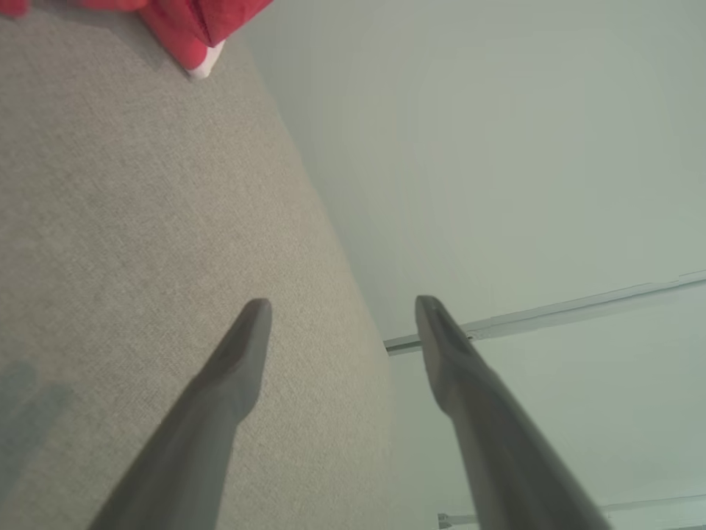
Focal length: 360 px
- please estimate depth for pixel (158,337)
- Maybe 16.2 centimetres.
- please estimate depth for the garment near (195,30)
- Maybe 19.3 centimetres.
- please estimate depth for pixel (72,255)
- Maybe 13.6 centimetres.
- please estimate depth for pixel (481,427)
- Maybe 6.5 centimetres.
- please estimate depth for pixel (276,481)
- Maybe 21.3 centimetres.
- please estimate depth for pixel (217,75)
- Maybe 27.3 centimetres.
